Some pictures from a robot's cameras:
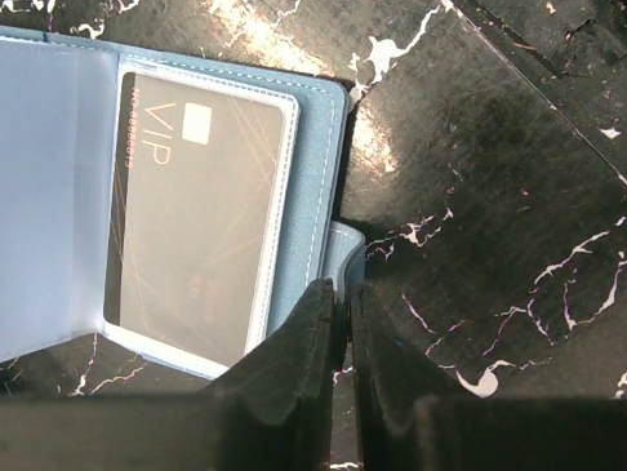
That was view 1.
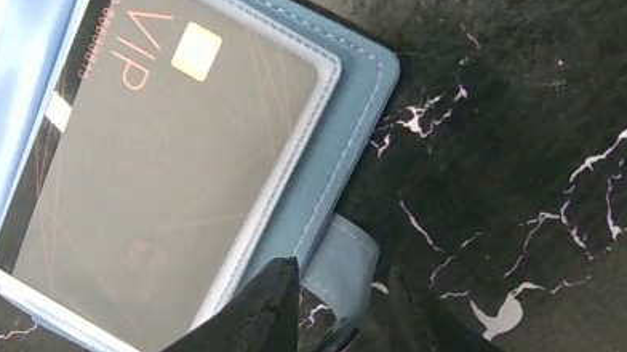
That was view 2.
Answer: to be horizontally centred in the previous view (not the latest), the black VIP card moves right.
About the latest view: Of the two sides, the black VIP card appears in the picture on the left.
